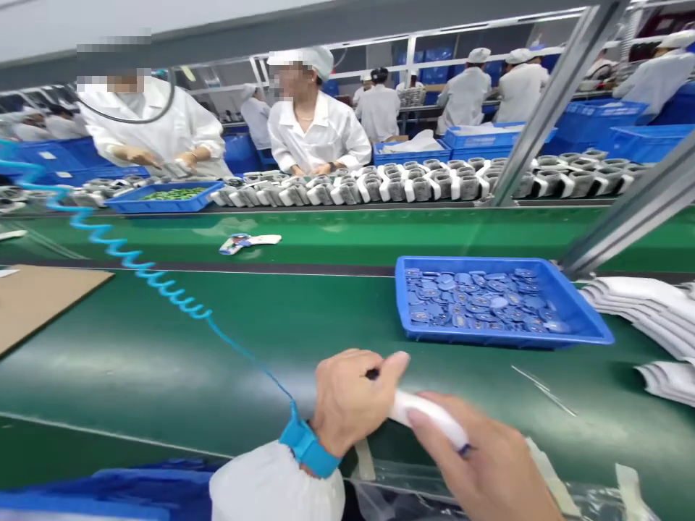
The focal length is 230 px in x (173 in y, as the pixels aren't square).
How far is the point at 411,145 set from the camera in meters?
1.77

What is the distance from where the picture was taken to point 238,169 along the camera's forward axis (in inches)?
112.00

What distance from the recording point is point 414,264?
43.1 cm

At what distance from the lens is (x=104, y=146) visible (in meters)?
0.88

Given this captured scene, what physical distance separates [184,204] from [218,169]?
46.5cm

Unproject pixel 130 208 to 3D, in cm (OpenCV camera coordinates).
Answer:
(-80.3, -25.5, 80.1)

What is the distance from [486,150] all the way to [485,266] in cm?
180.3

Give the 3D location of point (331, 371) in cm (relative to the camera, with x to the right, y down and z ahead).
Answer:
(-1.7, 15.6, 24.2)

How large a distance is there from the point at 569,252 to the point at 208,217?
105.4 cm

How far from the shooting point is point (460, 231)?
0.80 metres

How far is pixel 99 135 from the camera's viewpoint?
0.85 meters

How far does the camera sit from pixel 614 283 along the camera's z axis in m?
0.36

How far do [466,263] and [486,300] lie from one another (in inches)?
3.84

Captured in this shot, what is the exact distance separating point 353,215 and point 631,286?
0.67 meters

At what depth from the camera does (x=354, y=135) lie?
1019 millimetres

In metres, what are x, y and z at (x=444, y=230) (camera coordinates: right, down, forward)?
(0.338, -0.141, 0.800)

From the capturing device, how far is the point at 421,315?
372 millimetres

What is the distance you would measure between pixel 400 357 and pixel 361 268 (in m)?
0.23
